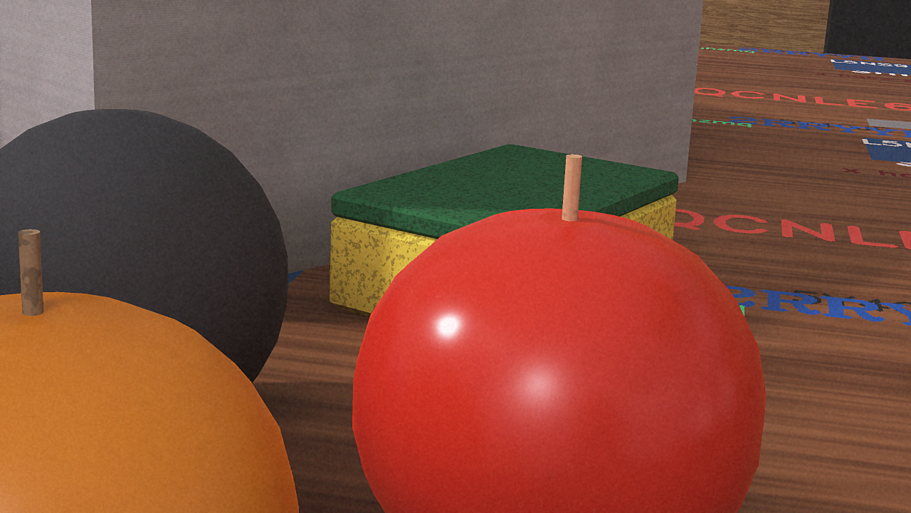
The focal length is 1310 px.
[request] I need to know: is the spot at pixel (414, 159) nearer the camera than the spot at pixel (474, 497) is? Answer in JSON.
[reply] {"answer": false}
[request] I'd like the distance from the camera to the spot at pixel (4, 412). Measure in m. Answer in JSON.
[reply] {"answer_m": 0.143}
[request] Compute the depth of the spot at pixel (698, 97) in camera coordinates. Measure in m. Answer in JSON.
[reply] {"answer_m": 0.720}
